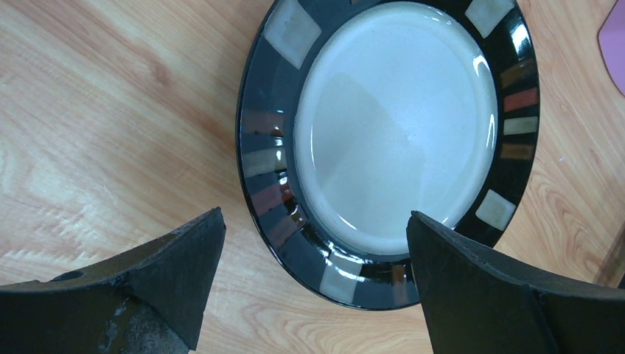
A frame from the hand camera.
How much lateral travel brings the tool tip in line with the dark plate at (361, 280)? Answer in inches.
1.1 inches right

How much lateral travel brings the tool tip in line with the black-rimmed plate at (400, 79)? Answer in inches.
2.1 inches right

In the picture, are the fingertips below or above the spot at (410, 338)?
above

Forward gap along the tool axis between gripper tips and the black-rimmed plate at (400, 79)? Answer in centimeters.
9.4 centimeters

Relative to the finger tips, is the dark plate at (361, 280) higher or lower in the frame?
lower

